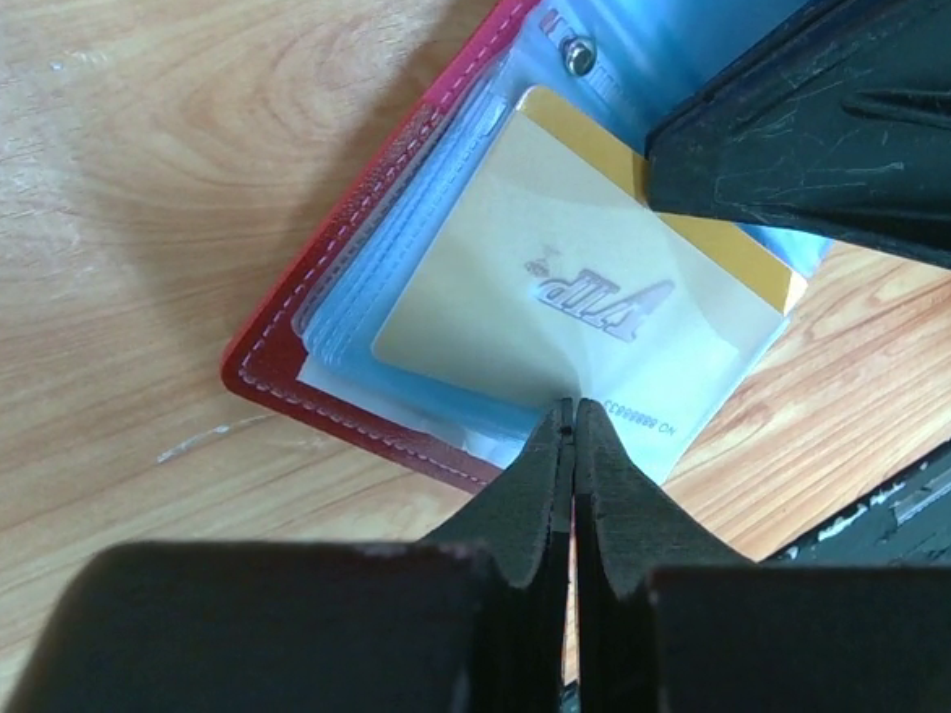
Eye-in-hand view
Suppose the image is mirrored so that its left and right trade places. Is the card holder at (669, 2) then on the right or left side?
Left.
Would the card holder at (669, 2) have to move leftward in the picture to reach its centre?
Yes.
